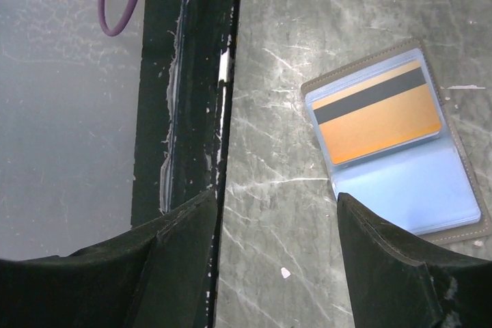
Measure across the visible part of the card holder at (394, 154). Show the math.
Actual size ≈ 10.0 cm
Edge pixels: (332, 182), (456, 134)
Apparent size = √((456 - 332)² + (182 - 134)²) = 133 px
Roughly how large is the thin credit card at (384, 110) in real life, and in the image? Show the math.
Actual size ≈ 8.7 cm
Edge pixels: (321, 133), (432, 94)
Apparent size = √((432 - 321)² + (133 - 94)²) = 118 px
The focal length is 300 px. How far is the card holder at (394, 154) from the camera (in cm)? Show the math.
Distance from the camera = focal length × actual size / apparent size = 300 × 10.0 / 133 = 22.6 cm
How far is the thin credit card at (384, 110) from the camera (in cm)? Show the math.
Distance from the camera = focal length × actual size / apparent size = 300 × 8.7 / 118 = 22.1 cm
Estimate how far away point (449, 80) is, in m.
0.23
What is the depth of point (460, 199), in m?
0.21
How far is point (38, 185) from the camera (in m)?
0.42
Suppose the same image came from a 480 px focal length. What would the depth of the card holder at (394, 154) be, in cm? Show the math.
Distance from the camera = focal length × actual size / apparent size = 480 × 10.0 / 133 = 36.1 cm
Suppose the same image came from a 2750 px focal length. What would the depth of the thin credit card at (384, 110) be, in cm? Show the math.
Distance from the camera = focal length × actual size / apparent size = 2750 × 8.7 / 118 = 202.8 cm
